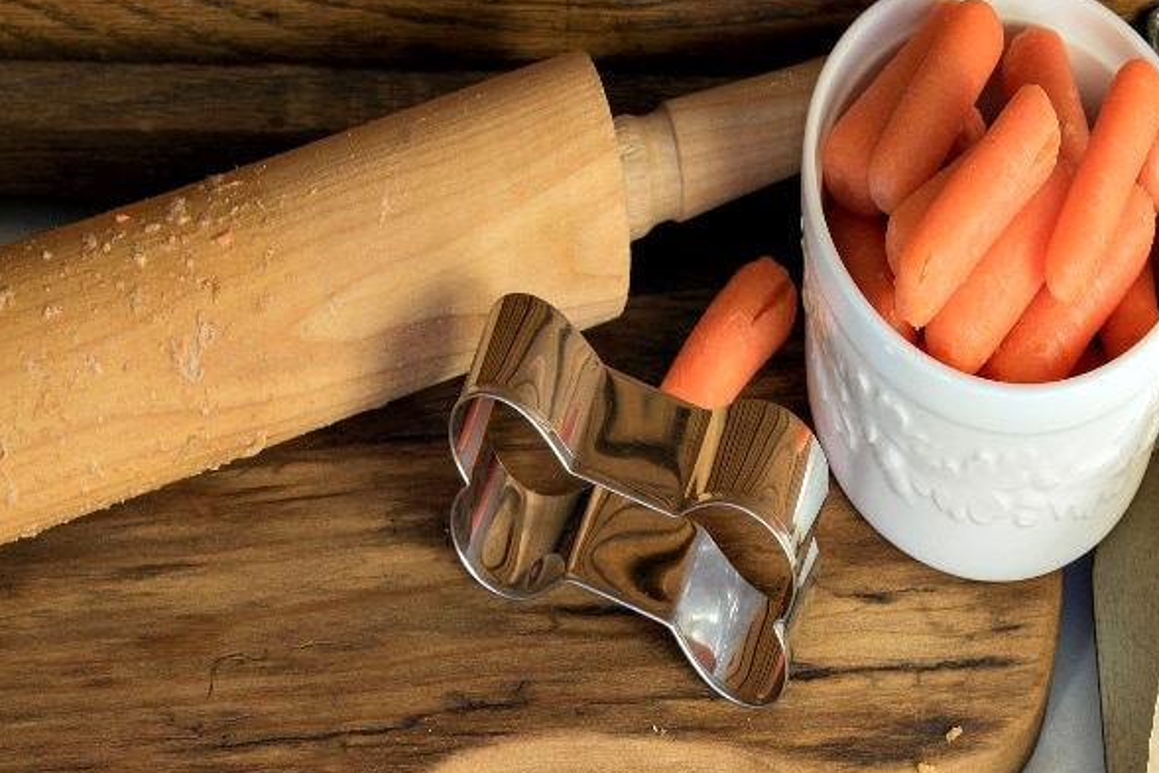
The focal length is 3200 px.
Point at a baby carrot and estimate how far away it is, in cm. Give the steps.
Pixel: (1106, 179)
Edge pixels: (1061, 299), (1148, 63)
Size in pixels = √((1148 - 1061)² + (299 - 63)²) = 252 px
Real size ≈ 5.2 cm
Distance from the camera = focal length · real size / size in pixels = 3200 · 5.2 / 252 = 66.0 cm
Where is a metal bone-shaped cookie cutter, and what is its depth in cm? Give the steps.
Pixel: (634, 498)
Edge pixels: (465, 382), (795, 608)
Size in pixels = √((795 - 465)² + (608 - 382)²) = 400 px
Real size ≈ 8.9 cm
Distance from the camera = focal length · real size / size in pixels = 3200 · 8.9 / 400 = 71.2 cm
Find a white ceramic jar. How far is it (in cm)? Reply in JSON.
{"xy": [953, 421], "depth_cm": 67.9}
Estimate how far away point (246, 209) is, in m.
0.693
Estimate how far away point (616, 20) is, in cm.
74.8
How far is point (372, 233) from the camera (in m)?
0.697
